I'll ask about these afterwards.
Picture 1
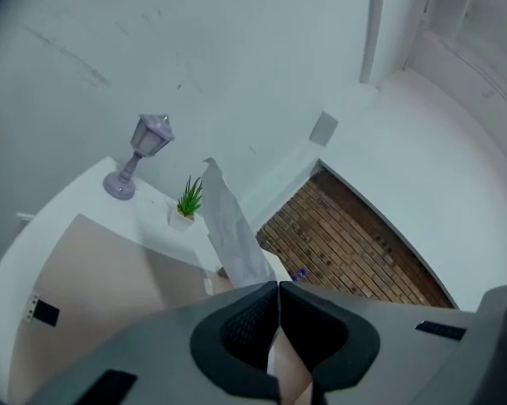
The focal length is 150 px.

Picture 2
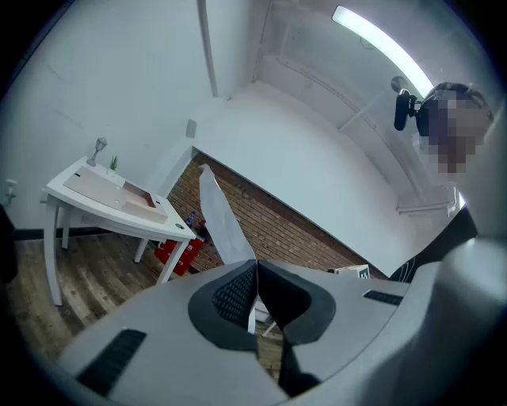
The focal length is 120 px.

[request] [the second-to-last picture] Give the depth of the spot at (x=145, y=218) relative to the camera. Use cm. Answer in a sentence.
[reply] The camera is 28.9 cm from the spot at (x=145, y=218).
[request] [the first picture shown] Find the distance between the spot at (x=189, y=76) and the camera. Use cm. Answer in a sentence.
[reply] It's roughly 35.0 cm from the lens.
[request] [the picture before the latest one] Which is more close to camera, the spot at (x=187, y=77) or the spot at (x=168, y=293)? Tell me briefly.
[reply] The spot at (x=168, y=293), I think.
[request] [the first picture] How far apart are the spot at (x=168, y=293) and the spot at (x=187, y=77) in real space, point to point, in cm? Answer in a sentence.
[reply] The distance is about 50.5 cm.
